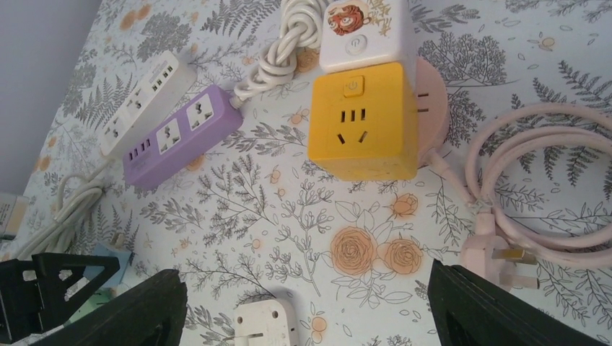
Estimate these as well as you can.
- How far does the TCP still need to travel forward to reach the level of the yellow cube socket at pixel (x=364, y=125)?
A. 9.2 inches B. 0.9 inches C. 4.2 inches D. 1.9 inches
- C
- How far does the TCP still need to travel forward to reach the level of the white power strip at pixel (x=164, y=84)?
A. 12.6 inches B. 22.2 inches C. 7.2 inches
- A
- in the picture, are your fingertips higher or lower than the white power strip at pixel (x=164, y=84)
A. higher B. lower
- B
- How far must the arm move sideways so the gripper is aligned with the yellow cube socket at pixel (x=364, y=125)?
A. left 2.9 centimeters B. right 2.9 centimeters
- B
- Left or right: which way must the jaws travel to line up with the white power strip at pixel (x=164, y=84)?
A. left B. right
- A
